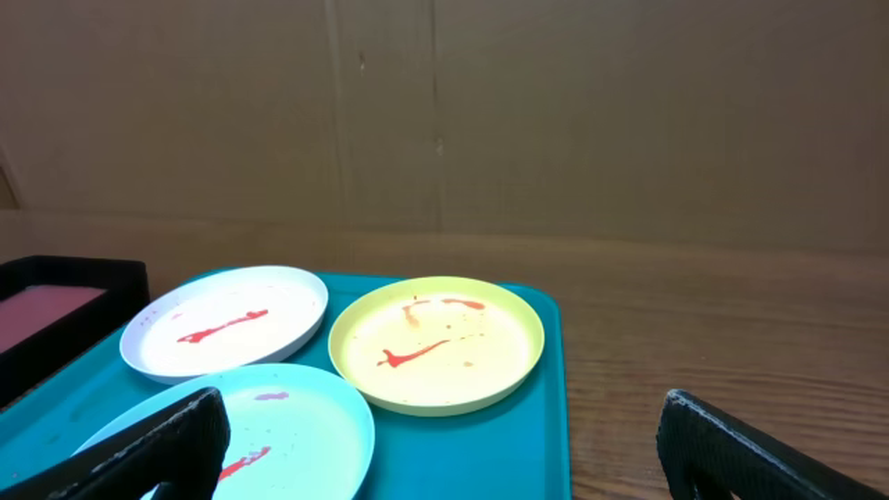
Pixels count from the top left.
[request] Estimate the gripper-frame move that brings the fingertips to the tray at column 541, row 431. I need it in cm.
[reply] right 6.9, down 17.5, forward 16.1
